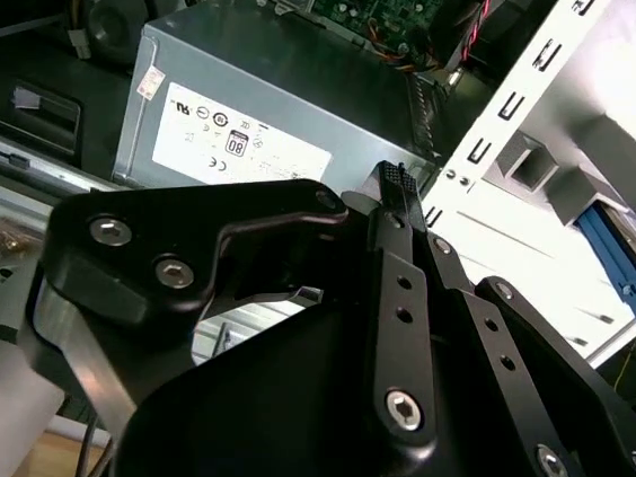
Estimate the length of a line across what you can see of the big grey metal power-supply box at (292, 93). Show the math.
True span ≈ 15.1 cm
Opposite edges: (131, 89), (408, 97)
Span in the image = √((408 - 131)² + (97 - 89)²) = 277 px
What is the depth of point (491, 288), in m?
0.117
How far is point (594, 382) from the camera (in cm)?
9.5
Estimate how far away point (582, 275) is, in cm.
44.1
